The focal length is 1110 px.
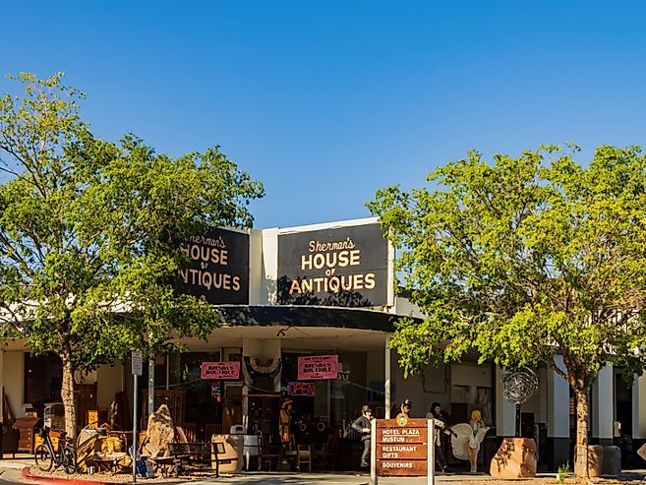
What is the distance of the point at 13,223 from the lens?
840 inches

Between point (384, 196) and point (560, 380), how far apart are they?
11.9 meters

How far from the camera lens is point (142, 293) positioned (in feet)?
70.1

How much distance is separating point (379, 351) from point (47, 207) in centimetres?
1402

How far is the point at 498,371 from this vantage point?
1225 inches

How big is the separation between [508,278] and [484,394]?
1294 centimetres

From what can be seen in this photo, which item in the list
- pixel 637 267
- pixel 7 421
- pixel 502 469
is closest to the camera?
pixel 637 267

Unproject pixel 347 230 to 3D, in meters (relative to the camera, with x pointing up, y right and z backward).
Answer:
(0.29, 0.61, -27.37)

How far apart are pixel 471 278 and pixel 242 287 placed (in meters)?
8.13

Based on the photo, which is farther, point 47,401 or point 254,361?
point 47,401

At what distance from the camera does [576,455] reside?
22.9 meters

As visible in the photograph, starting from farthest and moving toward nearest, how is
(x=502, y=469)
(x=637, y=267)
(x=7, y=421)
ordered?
1. (x=7, y=421)
2. (x=502, y=469)
3. (x=637, y=267)

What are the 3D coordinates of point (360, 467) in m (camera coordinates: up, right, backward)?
(-5.46, 0.91, -26.88)

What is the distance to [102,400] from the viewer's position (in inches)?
1304

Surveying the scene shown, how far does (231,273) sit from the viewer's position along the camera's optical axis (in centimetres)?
2825

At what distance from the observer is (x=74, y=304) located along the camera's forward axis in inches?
852

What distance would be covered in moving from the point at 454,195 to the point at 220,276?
312 inches

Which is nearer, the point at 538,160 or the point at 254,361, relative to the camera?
the point at 538,160

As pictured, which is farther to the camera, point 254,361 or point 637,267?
point 254,361

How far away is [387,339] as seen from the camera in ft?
84.2

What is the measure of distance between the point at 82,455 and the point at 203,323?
3.75 metres

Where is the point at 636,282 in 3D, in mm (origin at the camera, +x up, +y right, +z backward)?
(-744, 5785, -20527)

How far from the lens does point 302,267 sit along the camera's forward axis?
28.2m
